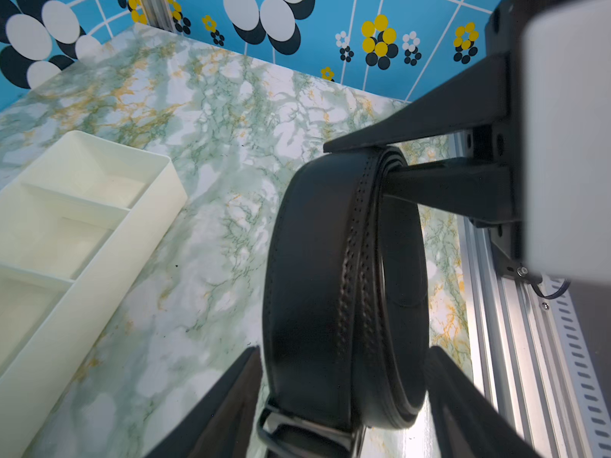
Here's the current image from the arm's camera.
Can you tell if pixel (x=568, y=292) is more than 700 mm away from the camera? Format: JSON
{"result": false}
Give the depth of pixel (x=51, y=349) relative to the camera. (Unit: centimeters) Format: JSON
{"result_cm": 24.0}
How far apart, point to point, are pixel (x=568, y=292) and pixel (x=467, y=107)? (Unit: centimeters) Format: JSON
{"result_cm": 44.9}
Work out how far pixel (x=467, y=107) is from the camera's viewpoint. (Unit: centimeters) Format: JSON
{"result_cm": 8.6}
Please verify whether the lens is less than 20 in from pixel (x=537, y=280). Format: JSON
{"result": true}
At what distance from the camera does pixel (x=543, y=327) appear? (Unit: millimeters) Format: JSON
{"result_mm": 324}
